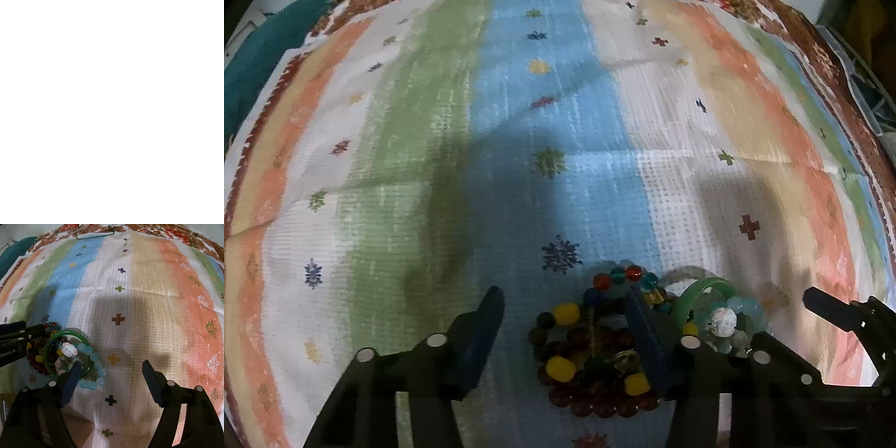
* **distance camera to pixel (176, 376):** 12.3 cm
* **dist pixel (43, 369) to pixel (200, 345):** 26.4 cm
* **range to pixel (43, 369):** 14.0 cm
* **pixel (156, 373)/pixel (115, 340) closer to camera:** pixel (156, 373)
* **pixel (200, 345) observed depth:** 13.3 cm
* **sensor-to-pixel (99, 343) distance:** 14.6 cm
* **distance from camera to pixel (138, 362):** 13.3 cm
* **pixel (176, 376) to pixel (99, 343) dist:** 12.2 cm
